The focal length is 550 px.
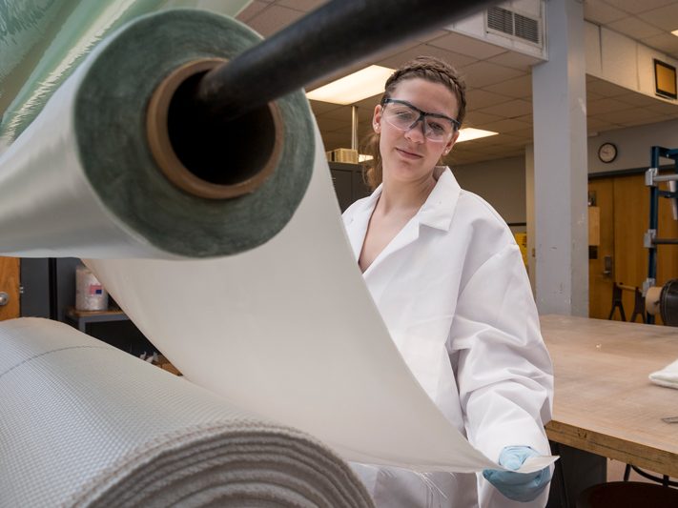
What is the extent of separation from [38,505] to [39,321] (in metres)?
0.65

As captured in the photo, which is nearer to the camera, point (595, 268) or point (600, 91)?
point (600, 91)

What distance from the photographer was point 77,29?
0.45m

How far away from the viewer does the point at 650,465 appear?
3.99 feet

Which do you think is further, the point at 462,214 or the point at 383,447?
the point at 462,214

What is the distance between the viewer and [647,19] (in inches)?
184

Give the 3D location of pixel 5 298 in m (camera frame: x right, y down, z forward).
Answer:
(-1.28, 0.17, 2.09)

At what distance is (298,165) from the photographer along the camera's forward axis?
0.28 meters

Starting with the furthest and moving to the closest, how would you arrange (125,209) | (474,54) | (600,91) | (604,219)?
(604,219) → (600,91) → (474,54) → (125,209)

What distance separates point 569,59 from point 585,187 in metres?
1.08

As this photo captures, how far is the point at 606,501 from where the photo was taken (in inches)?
63.8

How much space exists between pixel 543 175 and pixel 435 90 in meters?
3.74

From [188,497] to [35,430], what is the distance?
150 mm

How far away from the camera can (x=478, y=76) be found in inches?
198

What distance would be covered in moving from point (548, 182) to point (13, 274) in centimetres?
404

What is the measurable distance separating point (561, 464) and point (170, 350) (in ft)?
6.11

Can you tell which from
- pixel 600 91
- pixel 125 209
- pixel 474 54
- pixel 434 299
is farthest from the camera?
pixel 600 91

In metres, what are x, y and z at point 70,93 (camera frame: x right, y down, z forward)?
(-0.11, -0.07, 0.23)

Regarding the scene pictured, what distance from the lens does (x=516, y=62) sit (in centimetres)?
466

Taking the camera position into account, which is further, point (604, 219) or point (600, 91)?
point (604, 219)

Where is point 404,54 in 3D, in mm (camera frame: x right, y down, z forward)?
(535, -1622, 4438)

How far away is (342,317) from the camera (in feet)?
1.36

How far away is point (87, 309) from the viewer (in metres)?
2.45
